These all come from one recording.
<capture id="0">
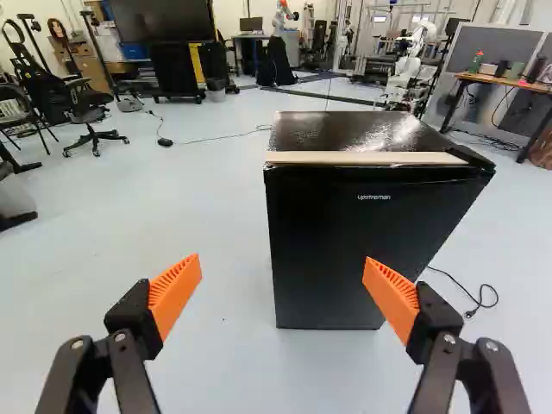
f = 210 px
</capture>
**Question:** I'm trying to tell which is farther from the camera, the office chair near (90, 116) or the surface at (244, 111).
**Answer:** the surface at (244, 111)

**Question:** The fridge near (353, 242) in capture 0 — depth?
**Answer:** approximately 54 centimeters

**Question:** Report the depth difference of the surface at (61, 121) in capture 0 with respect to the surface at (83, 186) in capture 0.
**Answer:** approximately 132 centimeters

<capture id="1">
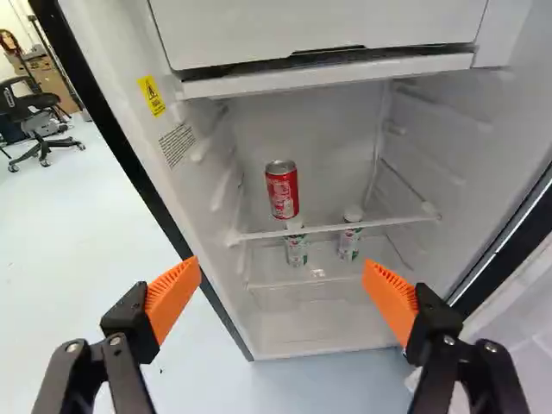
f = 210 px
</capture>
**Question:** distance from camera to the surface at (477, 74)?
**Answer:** approximately 27 centimeters

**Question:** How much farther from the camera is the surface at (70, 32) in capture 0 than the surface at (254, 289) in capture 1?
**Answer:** 292 centimeters

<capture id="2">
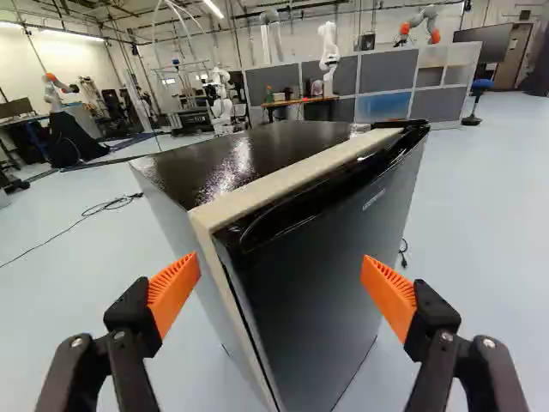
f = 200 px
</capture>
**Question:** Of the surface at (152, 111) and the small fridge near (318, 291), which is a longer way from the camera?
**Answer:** the surface at (152, 111)

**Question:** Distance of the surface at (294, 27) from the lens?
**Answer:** approximately 663 centimeters

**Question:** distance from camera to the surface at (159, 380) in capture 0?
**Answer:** approximately 76 centimeters

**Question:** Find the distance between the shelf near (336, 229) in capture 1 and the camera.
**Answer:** approximately 38 centimeters

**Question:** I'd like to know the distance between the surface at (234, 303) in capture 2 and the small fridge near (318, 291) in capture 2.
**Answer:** approximately 12 centimeters

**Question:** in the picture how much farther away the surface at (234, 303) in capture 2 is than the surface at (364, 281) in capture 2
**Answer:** approximately 6 centimeters

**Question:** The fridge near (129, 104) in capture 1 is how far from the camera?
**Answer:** approximately 16 centimeters

